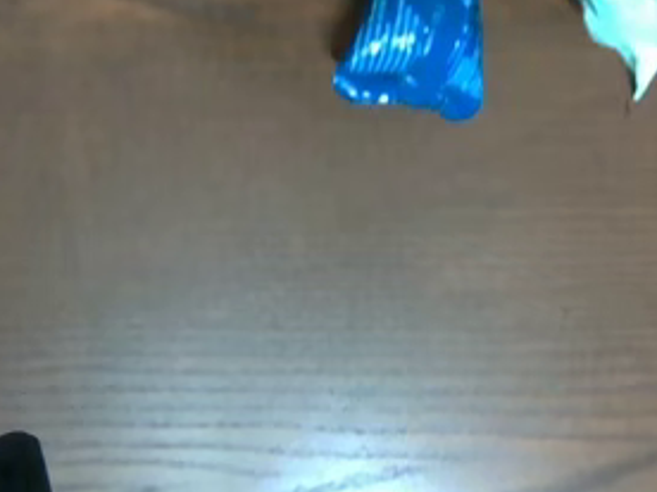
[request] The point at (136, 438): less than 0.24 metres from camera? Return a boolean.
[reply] false
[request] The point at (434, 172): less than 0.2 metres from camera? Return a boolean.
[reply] false
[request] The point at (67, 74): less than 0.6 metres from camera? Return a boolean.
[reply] true
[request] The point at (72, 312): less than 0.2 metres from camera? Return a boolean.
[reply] false
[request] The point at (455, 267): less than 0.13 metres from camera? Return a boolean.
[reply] false
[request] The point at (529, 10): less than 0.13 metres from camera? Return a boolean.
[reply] false
